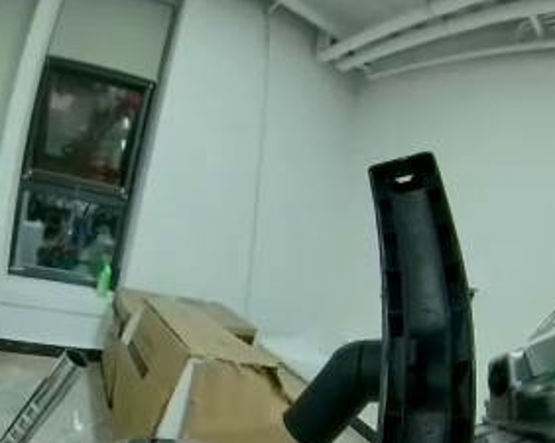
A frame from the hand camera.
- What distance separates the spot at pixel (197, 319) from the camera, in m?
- about 1.04 meters
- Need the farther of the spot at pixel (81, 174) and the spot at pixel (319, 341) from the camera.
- the spot at pixel (319, 341)
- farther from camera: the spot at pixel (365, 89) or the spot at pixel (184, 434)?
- the spot at pixel (365, 89)
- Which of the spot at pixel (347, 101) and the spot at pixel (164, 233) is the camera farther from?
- the spot at pixel (347, 101)
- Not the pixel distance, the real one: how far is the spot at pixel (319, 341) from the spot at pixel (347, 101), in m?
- about 1.92 meters
